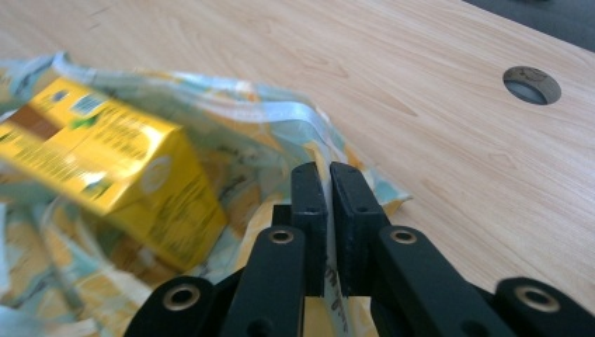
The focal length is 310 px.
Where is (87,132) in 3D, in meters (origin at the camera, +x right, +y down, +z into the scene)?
(-0.078, -0.013, 0.112)

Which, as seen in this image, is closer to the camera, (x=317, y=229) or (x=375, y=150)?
(x=317, y=229)

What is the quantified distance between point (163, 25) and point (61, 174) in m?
0.271

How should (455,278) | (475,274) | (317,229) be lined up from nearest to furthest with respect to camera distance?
(455,278) → (317,229) → (475,274)

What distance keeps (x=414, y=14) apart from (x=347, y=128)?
0.594 ft

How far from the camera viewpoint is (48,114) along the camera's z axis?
11.7cm

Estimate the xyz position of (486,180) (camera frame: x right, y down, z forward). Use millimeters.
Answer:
(141, 9, 226)

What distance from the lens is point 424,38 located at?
1.020ft

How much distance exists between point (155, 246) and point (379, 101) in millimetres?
210

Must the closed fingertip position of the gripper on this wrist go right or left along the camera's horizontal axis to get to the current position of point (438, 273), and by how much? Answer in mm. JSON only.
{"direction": "right", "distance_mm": 18}

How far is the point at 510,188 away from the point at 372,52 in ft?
0.562

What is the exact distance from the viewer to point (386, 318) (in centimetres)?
6.6

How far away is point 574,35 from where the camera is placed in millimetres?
1214

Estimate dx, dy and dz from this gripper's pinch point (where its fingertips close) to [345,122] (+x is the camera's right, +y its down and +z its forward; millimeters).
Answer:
(32, -44, 141)

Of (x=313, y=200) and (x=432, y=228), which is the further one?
(x=432, y=228)

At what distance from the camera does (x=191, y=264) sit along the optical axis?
6.85 inches

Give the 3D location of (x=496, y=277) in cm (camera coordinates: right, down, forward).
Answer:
(12.5, 6.9, 19.0)

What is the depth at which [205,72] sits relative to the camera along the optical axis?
28.4cm

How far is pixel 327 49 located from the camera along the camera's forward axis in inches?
11.85

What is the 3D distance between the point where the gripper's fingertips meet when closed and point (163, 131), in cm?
6.2

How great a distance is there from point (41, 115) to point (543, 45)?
41.0 centimetres

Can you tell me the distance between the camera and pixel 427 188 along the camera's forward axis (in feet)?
0.729

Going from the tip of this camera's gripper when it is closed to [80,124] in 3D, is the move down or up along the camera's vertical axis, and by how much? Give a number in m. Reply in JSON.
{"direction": "up", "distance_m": 0.023}

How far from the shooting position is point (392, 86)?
276 mm

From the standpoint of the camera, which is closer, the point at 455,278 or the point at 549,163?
the point at 455,278

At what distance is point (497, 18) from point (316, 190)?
1.190 feet

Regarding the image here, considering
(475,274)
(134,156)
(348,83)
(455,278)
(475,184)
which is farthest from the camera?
(348,83)
